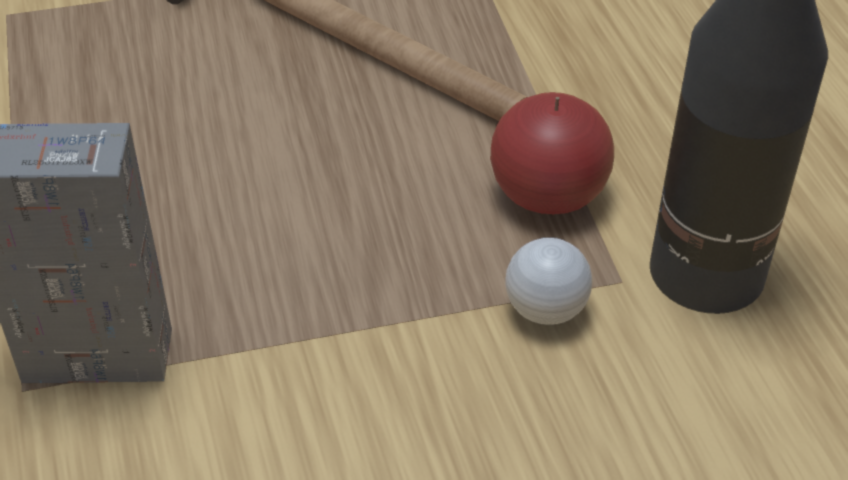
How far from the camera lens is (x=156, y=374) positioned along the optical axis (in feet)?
2.661

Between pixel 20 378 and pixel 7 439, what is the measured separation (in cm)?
4.1

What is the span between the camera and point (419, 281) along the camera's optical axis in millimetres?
875

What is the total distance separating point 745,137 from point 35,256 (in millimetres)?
398

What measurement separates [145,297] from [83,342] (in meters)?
0.058

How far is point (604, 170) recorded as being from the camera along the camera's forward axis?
881 mm

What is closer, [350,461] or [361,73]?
[350,461]

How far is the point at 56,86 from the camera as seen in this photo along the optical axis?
1010 millimetres

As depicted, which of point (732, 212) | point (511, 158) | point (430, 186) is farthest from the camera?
point (430, 186)

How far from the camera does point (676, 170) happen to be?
2.630 feet

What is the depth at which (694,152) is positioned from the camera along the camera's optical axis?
0.777m

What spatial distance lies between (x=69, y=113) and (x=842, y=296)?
1.840 feet

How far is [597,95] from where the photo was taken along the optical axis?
39.59 inches

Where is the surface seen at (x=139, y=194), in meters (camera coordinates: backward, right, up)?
(-0.745, -0.158, 0.025)

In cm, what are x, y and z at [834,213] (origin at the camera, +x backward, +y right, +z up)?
(-92.0, 28.2, 1.8)

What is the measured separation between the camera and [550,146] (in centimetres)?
86.3

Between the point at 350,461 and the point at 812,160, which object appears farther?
the point at 812,160

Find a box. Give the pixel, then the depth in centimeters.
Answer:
(78,257), 73.5 centimeters
